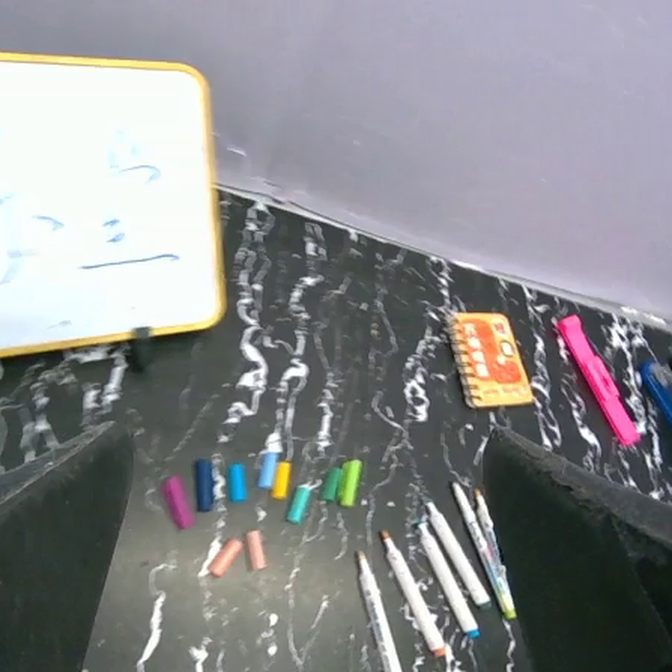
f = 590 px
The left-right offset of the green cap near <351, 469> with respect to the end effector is 1.4 inches to the right.
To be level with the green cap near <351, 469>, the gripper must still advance 7.4 inches.
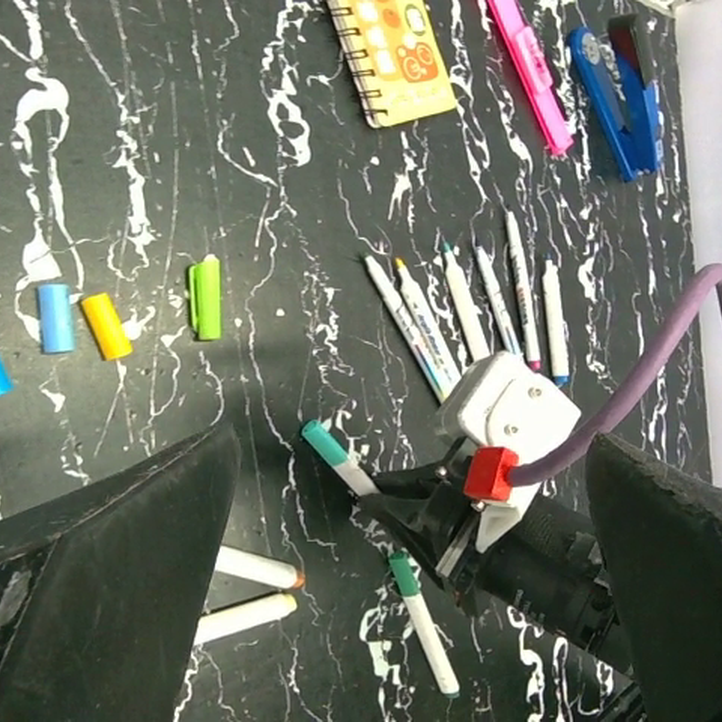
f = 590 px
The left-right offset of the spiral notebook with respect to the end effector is 0.7 inches to the left.
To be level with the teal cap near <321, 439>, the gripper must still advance 4.3 inches.
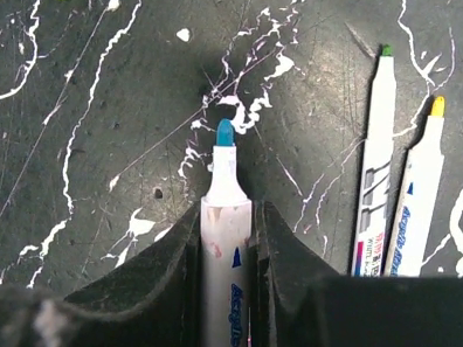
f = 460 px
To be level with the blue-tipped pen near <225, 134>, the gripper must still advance 0.5 inches.
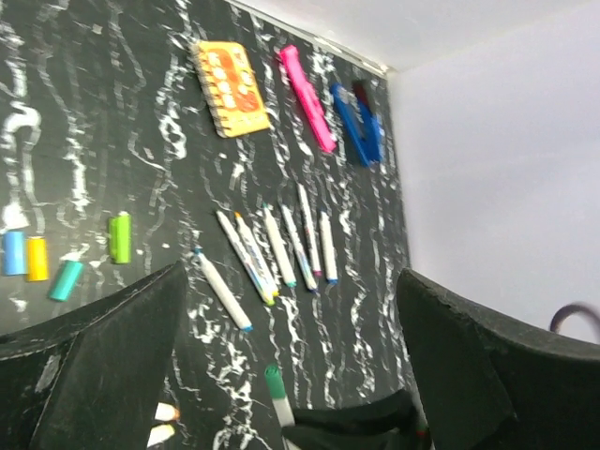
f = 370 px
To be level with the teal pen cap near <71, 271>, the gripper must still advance 2.8 inches.
